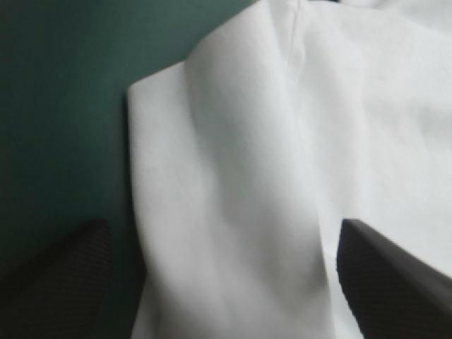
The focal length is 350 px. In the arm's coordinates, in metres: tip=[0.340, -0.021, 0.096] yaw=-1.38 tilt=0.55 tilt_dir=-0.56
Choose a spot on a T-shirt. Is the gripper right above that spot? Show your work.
T-shirt: pixel (282, 177)
Spot straight below the gripper: (227, 243)
Gap right in the picture ≈ 0.016 m
Gap up in the picture ≈ 0.022 m
Picture right, in the arm's axes = (cos(yaw), sin(yaw)) = (cos(-1.38), sin(-1.38)) = (0.190, -0.982)
Picture up, in the arm's axes = (-sin(yaw), cos(yaw)) = (0.982, 0.190)
Move = gap right * picture right + gap up * picture up = 0.016 * (0.190, -0.982) + 0.022 * (0.982, 0.190) = (0.025, -0.012) m
Goal = tip + move = (0.340, -0.021) + (0.025, -0.012) = (0.365, -0.033) m
Distance to move = sqrt(0.025^2 + (-0.012)^2) = 0.028 m
Lined up (within 0.02 m)? 0.028 >= 0.02, so no
